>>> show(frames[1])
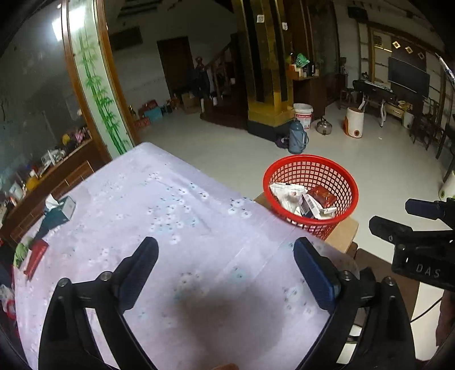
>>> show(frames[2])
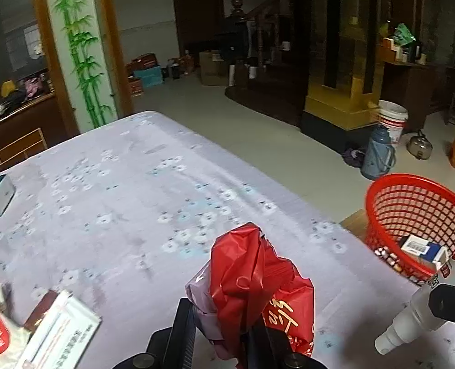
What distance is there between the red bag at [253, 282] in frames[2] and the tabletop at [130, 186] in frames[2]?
39.5 cm

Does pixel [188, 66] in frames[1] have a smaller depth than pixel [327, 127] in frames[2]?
No

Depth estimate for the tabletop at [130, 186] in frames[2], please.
44.5 cm

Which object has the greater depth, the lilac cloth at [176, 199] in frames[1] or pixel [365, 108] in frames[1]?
Pixel [365, 108] in frames[1]

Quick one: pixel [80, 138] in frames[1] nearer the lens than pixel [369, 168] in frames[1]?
Yes

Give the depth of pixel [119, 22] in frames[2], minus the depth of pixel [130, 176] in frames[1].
320.5 cm

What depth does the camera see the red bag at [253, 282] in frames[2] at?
8.8 cm

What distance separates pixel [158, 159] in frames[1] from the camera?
56.7 cm

